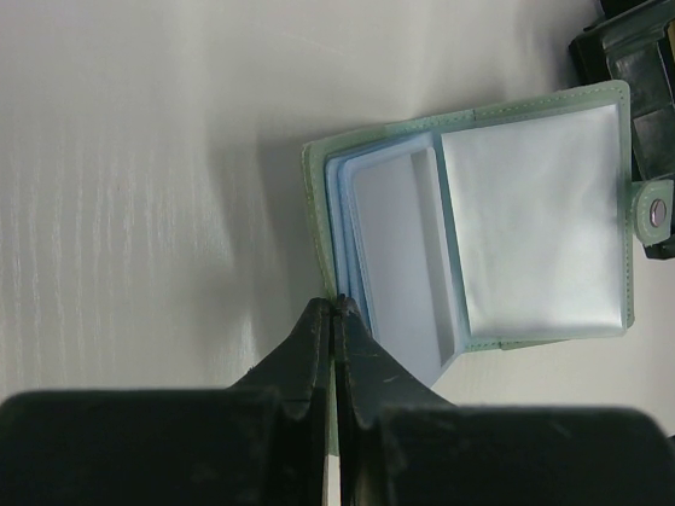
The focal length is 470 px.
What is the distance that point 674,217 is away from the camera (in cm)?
21.6

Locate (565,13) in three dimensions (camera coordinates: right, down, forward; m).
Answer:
(0.110, -0.115, 0.226)

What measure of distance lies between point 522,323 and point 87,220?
156mm

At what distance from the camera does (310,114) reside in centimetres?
16.8

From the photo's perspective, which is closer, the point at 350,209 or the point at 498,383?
the point at 350,209

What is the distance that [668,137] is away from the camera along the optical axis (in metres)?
0.207

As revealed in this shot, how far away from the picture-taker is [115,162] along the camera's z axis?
0.457 feet

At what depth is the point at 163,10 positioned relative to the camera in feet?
0.461

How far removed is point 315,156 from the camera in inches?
5.58

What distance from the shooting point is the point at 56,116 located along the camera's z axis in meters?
0.131

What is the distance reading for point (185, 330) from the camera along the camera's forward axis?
156mm

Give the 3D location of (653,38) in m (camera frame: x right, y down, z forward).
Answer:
(0.132, -0.090, 0.196)

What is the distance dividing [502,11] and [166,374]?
0.203 m

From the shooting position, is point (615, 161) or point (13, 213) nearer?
point (13, 213)

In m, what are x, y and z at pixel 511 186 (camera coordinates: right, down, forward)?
(0.062, -0.024, 0.170)

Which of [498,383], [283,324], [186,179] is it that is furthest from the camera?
[498,383]

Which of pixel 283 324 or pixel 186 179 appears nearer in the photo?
pixel 186 179

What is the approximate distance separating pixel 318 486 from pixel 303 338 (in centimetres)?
4.6

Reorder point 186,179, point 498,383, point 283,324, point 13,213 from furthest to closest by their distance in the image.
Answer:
point 498,383 > point 283,324 > point 186,179 > point 13,213

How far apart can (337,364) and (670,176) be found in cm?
19.8

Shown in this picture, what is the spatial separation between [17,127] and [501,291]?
6.59 inches

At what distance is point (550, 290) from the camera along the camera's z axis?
0.177 meters

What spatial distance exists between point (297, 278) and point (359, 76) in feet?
0.258
